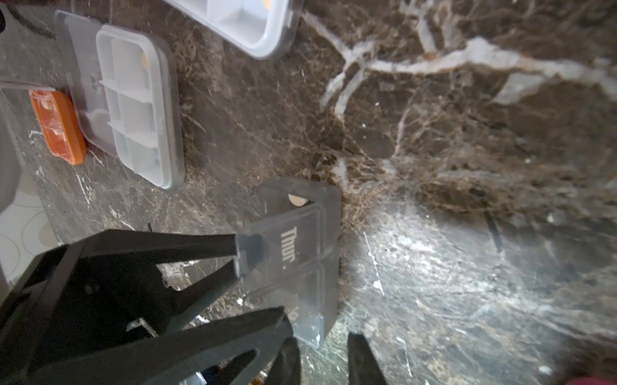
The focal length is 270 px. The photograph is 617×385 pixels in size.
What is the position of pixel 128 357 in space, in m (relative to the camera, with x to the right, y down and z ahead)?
(-0.058, 0.050, 0.091)

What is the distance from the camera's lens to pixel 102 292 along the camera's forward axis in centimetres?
13.6

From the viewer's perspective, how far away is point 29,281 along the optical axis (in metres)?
0.13

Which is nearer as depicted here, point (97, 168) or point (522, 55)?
point (522, 55)

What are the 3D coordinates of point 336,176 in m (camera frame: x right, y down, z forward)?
(0.014, -0.007, 0.136)

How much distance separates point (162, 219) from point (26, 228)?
1.657ft

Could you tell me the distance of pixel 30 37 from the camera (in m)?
0.30

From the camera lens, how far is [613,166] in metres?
0.08

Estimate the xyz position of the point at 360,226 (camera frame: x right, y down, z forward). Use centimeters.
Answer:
(2.7, 1.6, 13.6)

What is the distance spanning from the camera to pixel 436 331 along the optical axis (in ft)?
0.42

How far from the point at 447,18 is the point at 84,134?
1.018 ft

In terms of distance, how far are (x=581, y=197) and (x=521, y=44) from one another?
0.164ft

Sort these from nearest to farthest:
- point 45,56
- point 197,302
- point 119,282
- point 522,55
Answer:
point 522,55
point 119,282
point 197,302
point 45,56

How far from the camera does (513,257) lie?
10.1 cm

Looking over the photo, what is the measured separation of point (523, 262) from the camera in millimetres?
99

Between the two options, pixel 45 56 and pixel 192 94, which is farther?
pixel 45 56

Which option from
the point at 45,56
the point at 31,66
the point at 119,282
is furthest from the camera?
the point at 31,66

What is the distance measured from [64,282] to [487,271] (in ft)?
0.57

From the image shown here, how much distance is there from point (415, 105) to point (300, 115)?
0.06 meters

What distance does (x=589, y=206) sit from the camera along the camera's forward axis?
0.273 feet

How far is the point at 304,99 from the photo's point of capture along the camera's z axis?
0.13 m

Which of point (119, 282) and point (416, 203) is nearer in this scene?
point (416, 203)

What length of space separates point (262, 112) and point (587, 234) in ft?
0.47
